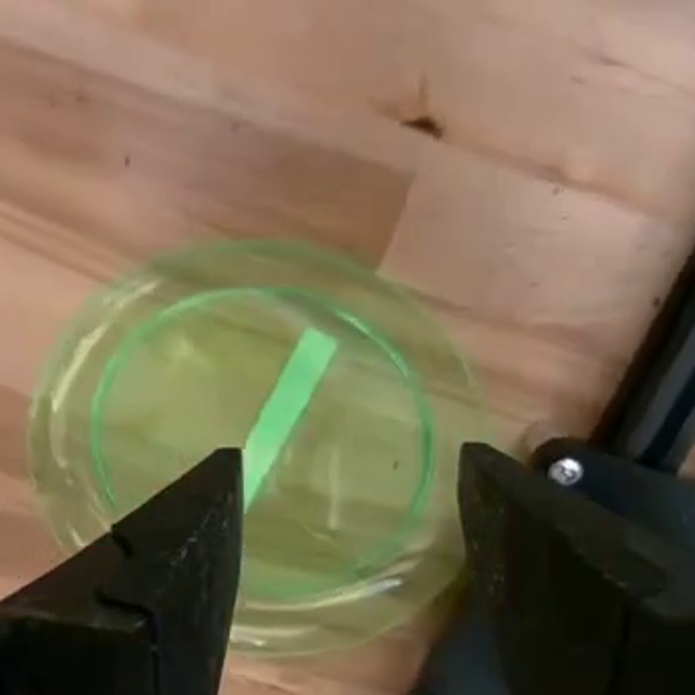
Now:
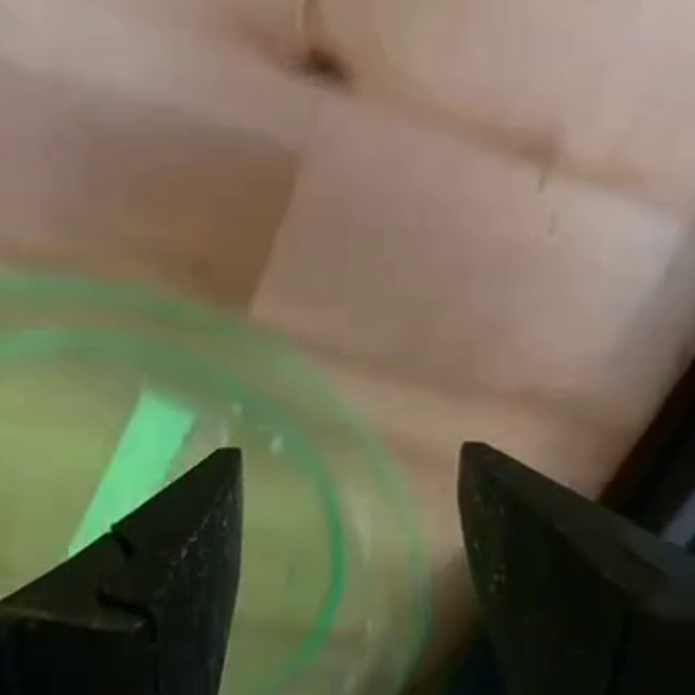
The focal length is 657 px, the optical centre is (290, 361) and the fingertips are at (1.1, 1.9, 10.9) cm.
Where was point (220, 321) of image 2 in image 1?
[359, 277]
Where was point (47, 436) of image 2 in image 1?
[241, 357]
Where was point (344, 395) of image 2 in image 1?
[436, 326]
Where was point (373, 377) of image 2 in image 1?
[456, 315]
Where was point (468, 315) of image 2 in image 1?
[514, 275]
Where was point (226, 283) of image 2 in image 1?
[365, 253]
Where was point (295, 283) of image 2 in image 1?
[407, 254]
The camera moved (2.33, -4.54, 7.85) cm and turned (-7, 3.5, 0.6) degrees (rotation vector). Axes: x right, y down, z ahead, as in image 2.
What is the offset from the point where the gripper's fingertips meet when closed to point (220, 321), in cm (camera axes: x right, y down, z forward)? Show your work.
In image 1: (359, 277)
Lens distortion: small
Without the rotation = (359, 277) rotated by (7, -3.5, -0.6) degrees = (318, 194)
Disparity in y = 194 - 321 = -127 px
Pixels from centre = 194 - 361 = -167 px
Depth = (focal length * move down - pixels from centre * move ahead) / disparity = (657 * (-4.54) - (-167) * 7.85) / (-127) = (-2982.78 - (-1310.95)) / (-127) = -1671.83 / (-127) = 13.2 cm
Right of the camera = (x - centre x) * depth / focal length = (220 - 290) * 13.2 / 657 = -1.4 cm
Down from the camera = (y - centre y) * depth / focal length = (321 - 361) * 13.2 / 657 = -0.8 cm
Offset = (right, down, depth) - fingertips = (-1.4, -0.8, 13.2) - (1.1, 1.9, 10.9) = (-2.5, -2.7, 2.3) cm
Would closing now pinch that exact spot? no
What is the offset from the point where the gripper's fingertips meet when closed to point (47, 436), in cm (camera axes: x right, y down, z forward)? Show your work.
In image 1: (241, 357)
Lens distortion: small
Without the rotation = (241, 357) rotated by (7, -3.5, -0.6) degrees = (199, 277)
Disparity in y = 277 - 436 = -159 px
Pixels from centre = 277 - 361 = -84 px
Depth = (focal length * move down - pixels from centre * move ahead) / disparity = (657 * (-4.54) - (-84) * 7.85) / (-159) = (-2982.78 - (-659.4)) / (-159) = -2323.38 / (-159) = 14.6 cm
Right of the camera = (x - centre x) * depth / focal length = (47 - 290) * 14.6 / 657 = -5.4 cm
Down from the camera = (y - centre y) * depth / focal length = (436 - 361) * 14.6 / 657 = 1.7 cm
Offset = (right, down, depth) - fingertips = (-5.4, 1.7, 14.6) - (1.1, 1.9, 10.9) = (-6.5, -0.2, 3.7) cm
Would closing now pinch that exact spot? no
